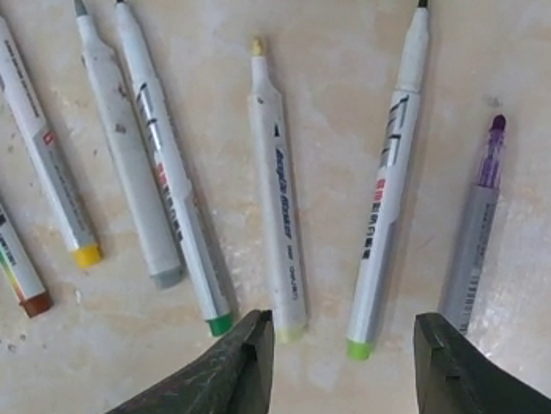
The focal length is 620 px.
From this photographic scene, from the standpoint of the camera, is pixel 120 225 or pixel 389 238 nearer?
pixel 389 238

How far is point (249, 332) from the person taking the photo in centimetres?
12.5

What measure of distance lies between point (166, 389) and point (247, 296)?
14.7cm

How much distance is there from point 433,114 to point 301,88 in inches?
1.95

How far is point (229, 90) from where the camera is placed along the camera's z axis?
0.781 feet

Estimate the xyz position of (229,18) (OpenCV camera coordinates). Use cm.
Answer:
(-1.6, -6.9, 23.5)

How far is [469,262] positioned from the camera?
0.700ft

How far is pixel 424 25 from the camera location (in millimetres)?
213

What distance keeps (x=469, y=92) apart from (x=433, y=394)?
0.450 ft

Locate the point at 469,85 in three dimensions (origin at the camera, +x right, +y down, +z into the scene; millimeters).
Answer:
(70, -44, 216)

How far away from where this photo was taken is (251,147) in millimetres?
238

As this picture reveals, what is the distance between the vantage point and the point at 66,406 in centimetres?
27.0

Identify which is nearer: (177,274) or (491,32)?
(491,32)

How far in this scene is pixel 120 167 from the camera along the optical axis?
0.24m

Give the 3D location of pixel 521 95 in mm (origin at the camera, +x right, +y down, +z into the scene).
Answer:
(88, -40, 212)

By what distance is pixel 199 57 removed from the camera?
0.786ft

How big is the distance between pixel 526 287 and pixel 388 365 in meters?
0.06

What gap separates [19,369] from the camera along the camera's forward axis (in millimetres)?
273

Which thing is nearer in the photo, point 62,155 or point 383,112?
point 383,112

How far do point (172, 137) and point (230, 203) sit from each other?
32 millimetres

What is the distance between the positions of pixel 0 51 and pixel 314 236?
0.449 ft
